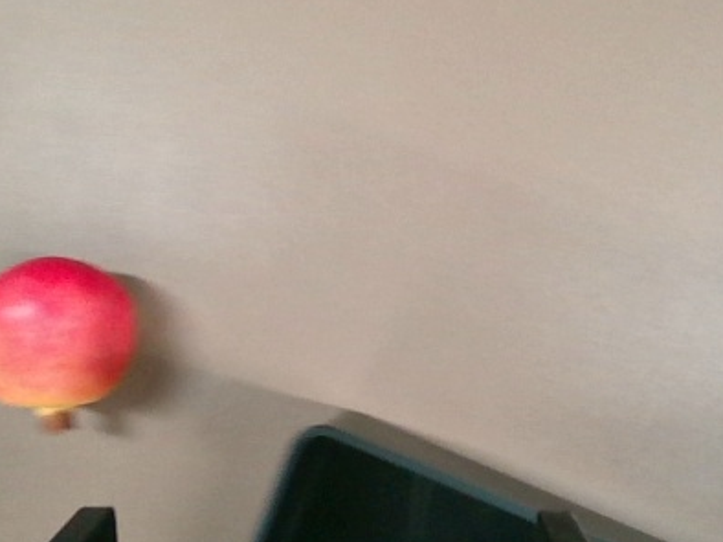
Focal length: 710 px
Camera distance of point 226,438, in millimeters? Roughly 391 millimeters from the viewpoint.
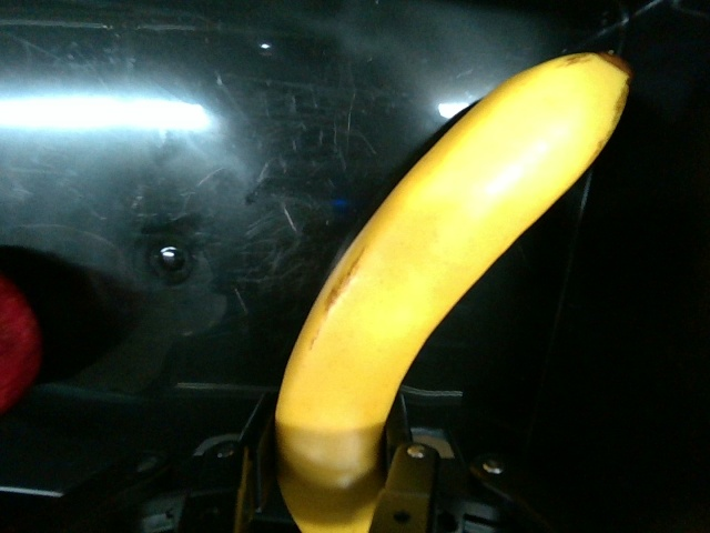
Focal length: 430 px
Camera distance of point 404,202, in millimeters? Roughly 117 millimeters from the viewpoint.
